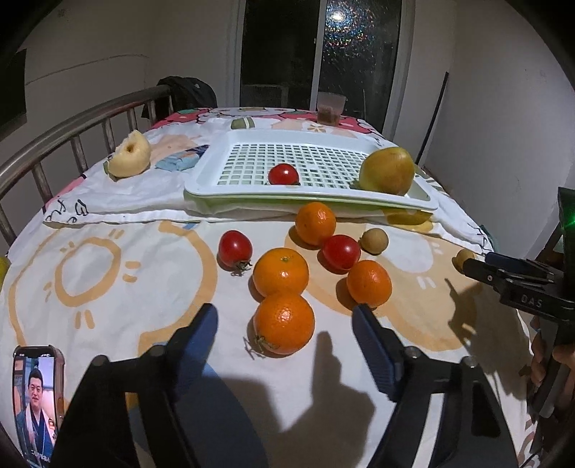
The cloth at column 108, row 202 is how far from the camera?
Around 21.8cm.
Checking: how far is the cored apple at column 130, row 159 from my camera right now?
Maybe 27.3cm.
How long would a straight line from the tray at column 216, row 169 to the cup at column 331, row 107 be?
Approximately 46.5cm.
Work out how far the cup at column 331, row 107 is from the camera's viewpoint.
54.8cm from the camera.
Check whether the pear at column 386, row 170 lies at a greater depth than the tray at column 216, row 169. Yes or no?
no
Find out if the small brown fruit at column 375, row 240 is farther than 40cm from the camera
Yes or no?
no
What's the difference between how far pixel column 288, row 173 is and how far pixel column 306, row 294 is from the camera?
It's 6.8cm farther away.
